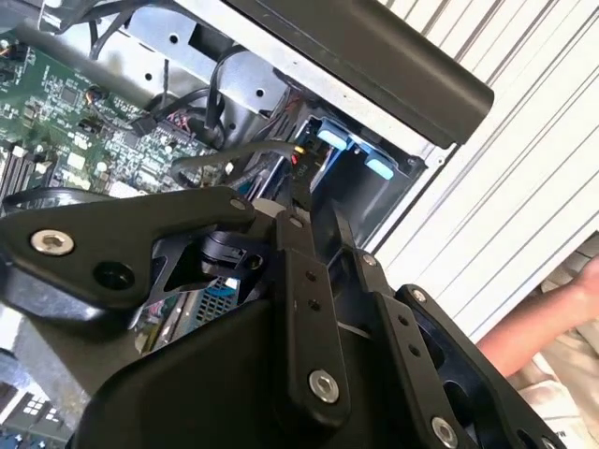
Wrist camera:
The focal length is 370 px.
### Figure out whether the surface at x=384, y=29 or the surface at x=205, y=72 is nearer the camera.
the surface at x=384, y=29

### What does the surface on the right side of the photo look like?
It is a white surface with long parallel ridges or grooves.

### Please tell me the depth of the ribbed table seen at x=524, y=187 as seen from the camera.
approximately 382 mm

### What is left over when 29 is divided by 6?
A remainder of 5

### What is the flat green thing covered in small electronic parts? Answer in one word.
Motherboard

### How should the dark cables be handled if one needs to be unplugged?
Grip the cable by its connector and pull gently, rather than tugging on the wire.

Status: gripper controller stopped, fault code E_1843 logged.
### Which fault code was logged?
The logged fault code is E_1843.

